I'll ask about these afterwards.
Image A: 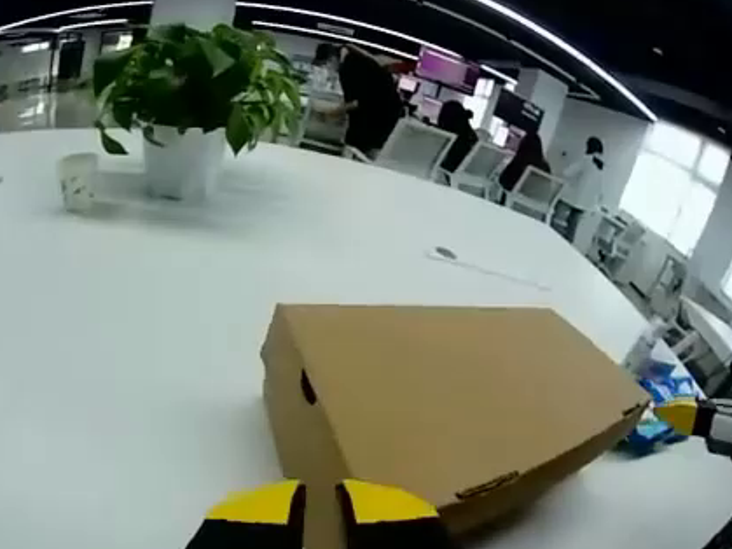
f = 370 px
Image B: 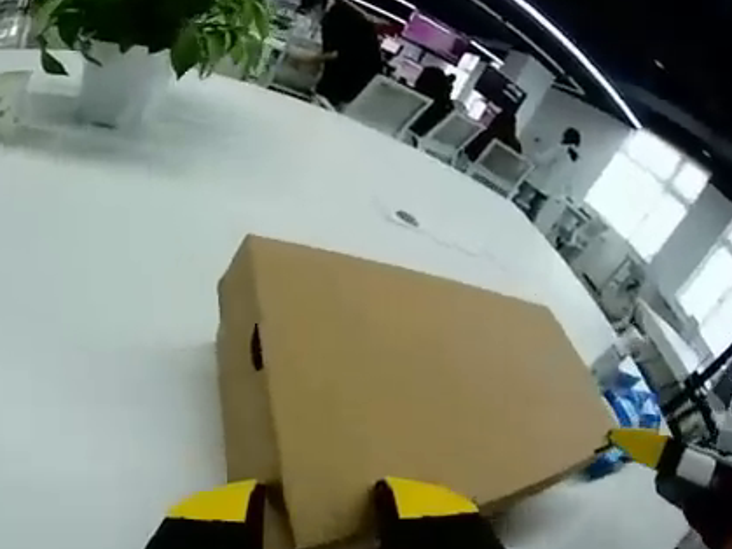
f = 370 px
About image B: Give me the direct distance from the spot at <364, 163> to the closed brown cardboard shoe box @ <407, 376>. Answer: Roughly 61.9 cm
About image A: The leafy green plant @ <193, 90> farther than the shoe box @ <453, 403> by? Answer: Roughly 23.9 cm
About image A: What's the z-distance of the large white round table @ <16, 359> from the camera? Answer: Roughly 20.2 cm
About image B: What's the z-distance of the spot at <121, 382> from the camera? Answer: Roughly 17.7 cm
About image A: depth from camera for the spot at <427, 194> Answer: Roughly 101.4 cm
